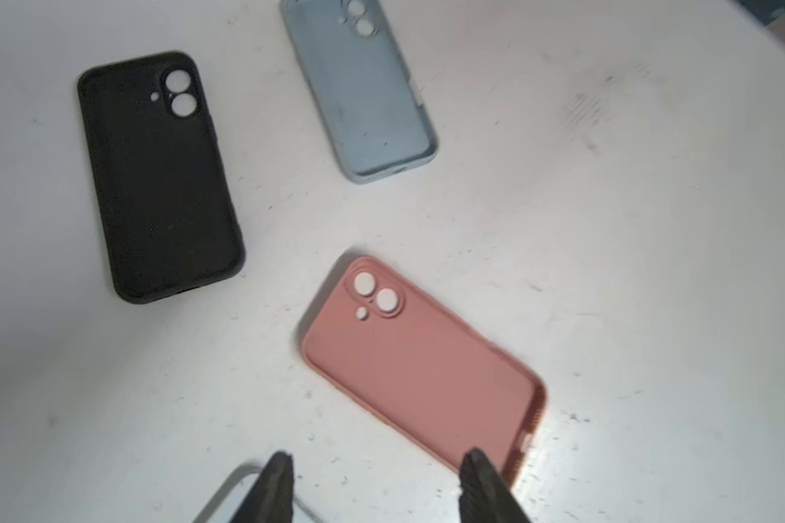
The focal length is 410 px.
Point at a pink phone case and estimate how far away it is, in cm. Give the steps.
Position in the image: (415, 367)
Endpoints: (325, 300), (527, 446)
Apparent size = √((527 - 325)² + (446 - 300)²) = 249 px
Physical size ≈ 15.2 cm
Depth = focal length × physical size / apparent size = 410 × 15.2 / 249 = 25.0 cm
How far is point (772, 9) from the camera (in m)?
0.445
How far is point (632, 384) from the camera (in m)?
0.280
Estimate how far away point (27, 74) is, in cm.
26.6
